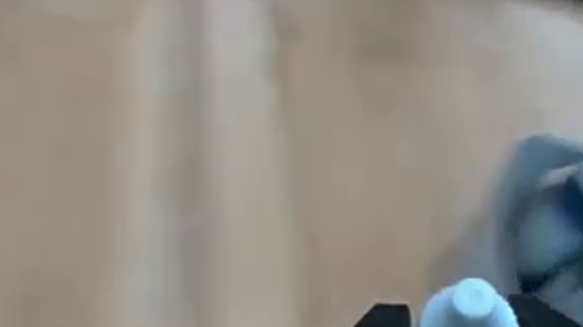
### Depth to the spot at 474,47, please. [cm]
48.2

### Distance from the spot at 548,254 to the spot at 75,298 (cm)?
21.3

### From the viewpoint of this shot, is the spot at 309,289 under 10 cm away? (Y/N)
N

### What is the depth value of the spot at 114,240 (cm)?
28.8

